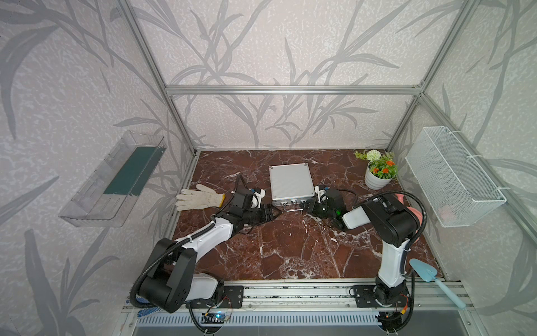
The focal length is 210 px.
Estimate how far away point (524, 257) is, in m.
0.58
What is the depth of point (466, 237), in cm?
75.9
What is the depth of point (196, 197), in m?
1.03
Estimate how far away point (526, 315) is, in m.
0.58
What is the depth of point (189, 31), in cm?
79.5
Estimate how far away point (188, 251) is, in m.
0.45
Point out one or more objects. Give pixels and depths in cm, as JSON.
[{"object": "white wire mesh basket", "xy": [465, 198], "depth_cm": 61.9}, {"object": "potted artificial flower plant", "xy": [381, 169], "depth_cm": 93.8}]
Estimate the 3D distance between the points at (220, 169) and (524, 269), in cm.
120.6
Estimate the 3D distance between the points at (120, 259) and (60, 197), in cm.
31.4
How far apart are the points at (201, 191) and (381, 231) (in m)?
0.83
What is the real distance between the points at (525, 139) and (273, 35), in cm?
87.6
